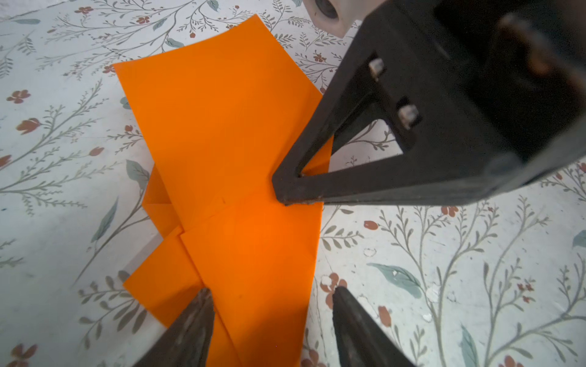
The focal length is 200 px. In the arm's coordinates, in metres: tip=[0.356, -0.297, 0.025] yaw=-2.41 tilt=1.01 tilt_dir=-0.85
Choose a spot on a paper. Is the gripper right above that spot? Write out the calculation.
Paper: at (228, 133)
Going straight down, the gripper lands at: (273, 301)
Offset right in the picture ~ -0.025 m
Offset up in the picture ~ 0.076 m
Picture right, in the arm's axes = (cos(yaw), sin(yaw)) = (cos(-2.41), sin(-2.41)) = (-0.744, -0.668)
Picture up, in the arm's axes = (-sin(yaw), cos(yaw)) = (0.668, -0.744)
Move = offset right * picture right + offset up * picture up = -0.025 * (-0.744, -0.668) + 0.076 * (0.668, -0.744) = (0.069, -0.040) m
Target = tip + move = (0.356, -0.297) + (0.069, -0.040) = (0.425, -0.337) m
Length of the move = sqrt(0.069**2 + (-0.040)**2) = 0.080 m
Lined up (within 0.02 m)? 0.080 >= 0.02, so no
